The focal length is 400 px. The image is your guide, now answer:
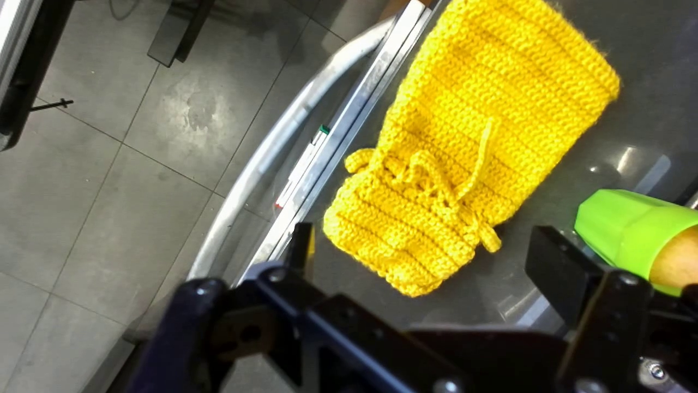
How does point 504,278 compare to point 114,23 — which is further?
point 114,23

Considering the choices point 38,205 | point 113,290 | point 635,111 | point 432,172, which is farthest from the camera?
point 113,290

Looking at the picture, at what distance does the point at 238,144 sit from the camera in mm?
1231

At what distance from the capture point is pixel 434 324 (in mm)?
454

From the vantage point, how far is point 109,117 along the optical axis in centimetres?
119.4

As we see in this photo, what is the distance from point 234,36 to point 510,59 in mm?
979

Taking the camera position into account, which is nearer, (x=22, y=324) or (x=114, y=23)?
(x=114, y=23)

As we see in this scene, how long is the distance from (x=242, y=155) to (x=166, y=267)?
0.50 meters

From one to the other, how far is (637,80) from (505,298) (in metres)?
0.25

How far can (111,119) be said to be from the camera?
119.7cm

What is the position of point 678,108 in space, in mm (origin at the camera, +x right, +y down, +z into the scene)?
(319, -86, 389)

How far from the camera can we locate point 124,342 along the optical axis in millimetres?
1470

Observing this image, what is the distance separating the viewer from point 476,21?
0.32 meters

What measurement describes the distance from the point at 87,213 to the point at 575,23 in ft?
4.70

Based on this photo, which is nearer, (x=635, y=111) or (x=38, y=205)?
(x=635, y=111)

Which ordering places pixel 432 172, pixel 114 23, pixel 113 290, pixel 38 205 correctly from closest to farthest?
pixel 432 172 < pixel 114 23 < pixel 38 205 < pixel 113 290

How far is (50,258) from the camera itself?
1361 millimetres

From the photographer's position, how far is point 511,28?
0.33 meters

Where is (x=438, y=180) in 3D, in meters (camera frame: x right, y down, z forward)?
(0.077, -0.014, 0.352)

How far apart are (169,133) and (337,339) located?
4.185 feet

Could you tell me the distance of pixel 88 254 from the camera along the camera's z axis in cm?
135.7

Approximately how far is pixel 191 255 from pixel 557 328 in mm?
1185

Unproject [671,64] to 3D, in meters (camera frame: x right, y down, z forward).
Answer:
(0.301, -0.124, 0.375)
